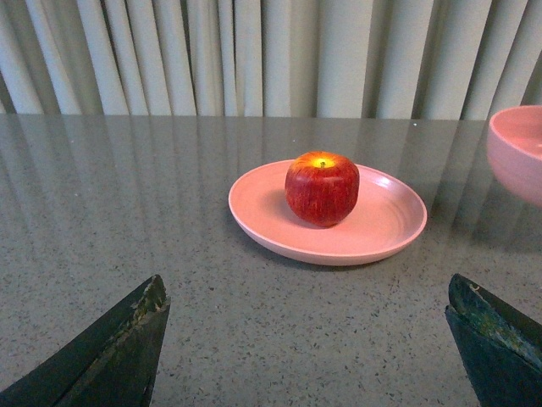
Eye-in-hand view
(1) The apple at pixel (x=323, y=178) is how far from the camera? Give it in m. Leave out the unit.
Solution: 0.299
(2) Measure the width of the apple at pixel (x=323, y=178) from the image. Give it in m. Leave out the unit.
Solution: 0.069
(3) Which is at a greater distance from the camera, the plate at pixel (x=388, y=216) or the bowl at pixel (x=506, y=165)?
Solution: plate
